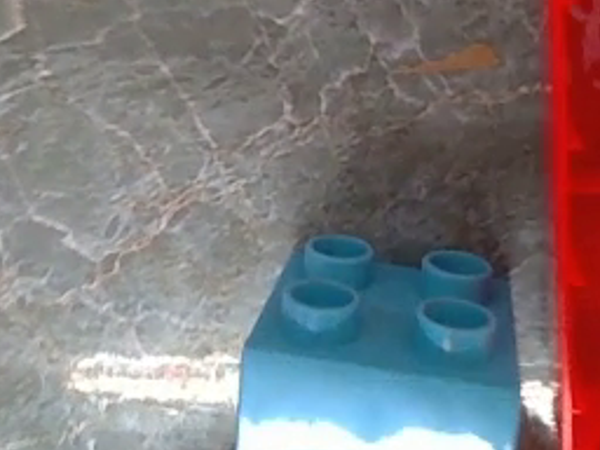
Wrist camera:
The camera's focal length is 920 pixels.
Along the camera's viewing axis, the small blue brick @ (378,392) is 4.2 inches out.
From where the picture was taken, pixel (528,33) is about 4.7 inches away.
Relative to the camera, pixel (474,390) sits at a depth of 4.1 inches.
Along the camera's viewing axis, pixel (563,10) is 4.0 inches out.
